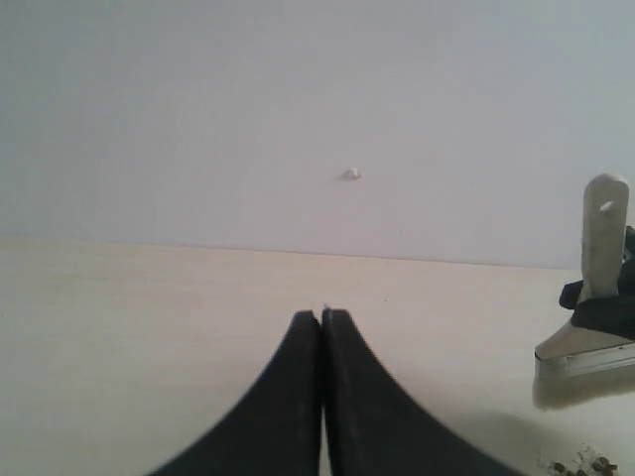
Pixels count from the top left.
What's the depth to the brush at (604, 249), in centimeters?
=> 26.4cm
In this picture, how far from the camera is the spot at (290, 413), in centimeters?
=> 7.4cm
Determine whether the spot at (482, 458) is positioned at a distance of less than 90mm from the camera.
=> Yes
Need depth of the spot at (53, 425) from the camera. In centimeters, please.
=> 33.7cm
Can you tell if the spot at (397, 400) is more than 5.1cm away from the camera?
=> Yes
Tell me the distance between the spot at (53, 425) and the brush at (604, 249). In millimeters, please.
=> 364mm
